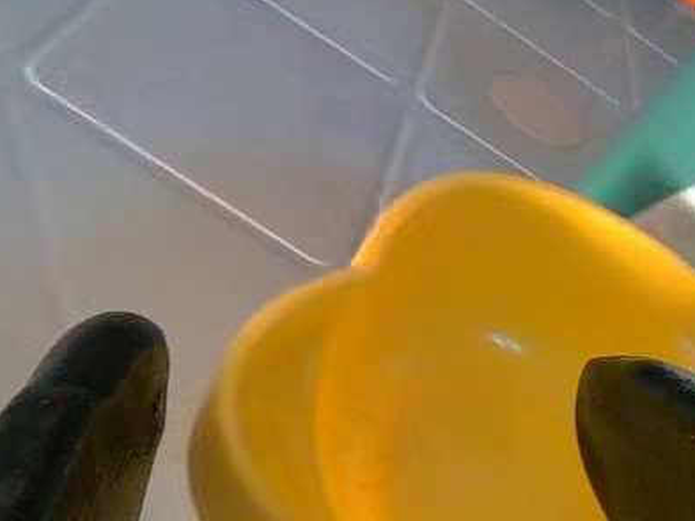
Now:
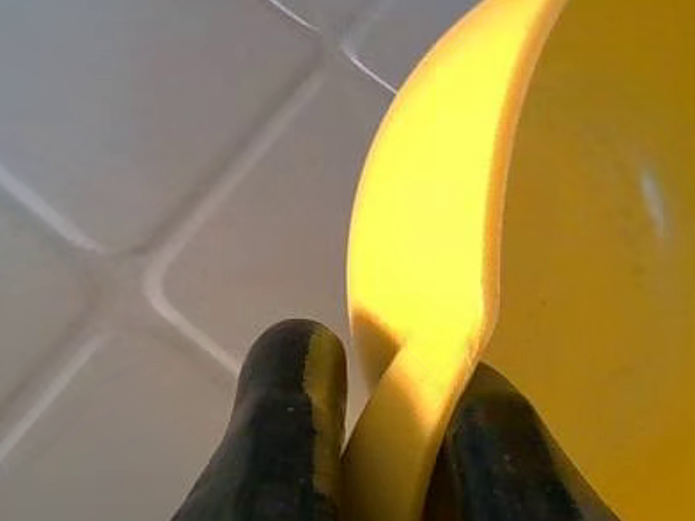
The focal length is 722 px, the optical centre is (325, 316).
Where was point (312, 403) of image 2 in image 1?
on the gripper
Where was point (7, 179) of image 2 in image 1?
out of view
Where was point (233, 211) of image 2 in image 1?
out of view
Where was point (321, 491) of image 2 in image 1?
on the gripper
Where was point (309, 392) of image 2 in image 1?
on the gripper
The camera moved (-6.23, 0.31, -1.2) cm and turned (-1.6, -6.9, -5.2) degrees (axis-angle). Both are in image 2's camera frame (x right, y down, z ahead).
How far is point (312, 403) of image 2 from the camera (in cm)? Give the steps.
Match in image 1: it moves with the camera, so can't triangulate
Depth ≈ 7.2 cm
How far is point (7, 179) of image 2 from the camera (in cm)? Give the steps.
Match in image 1: out of view, so can't triangulate
Depth ≈ 15.0 cm
